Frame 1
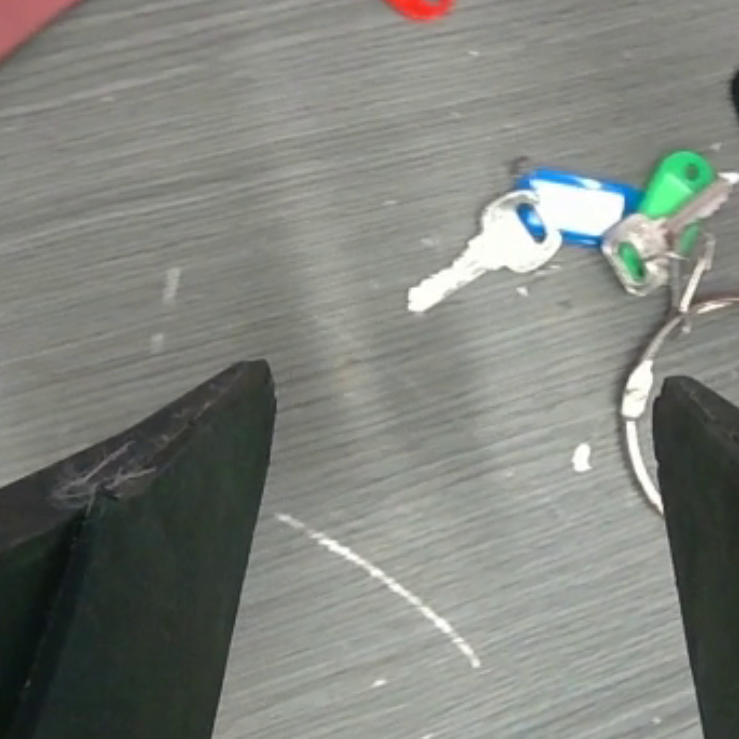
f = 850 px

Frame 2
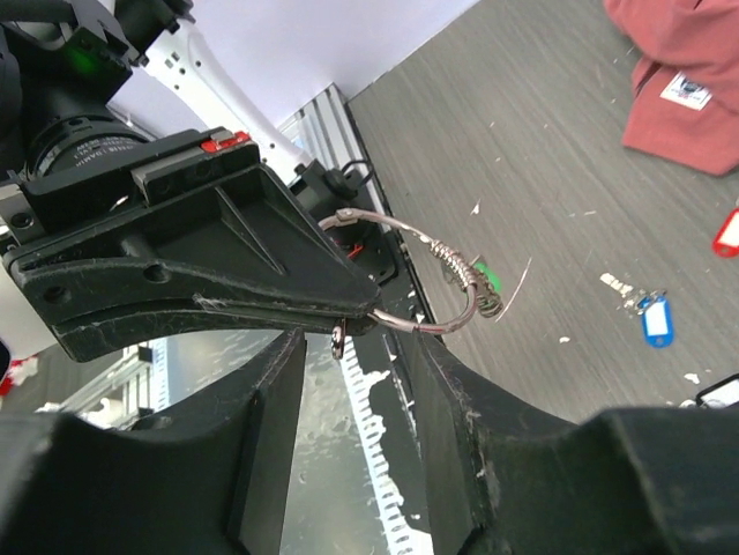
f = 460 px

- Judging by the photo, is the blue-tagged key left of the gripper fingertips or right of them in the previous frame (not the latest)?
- right
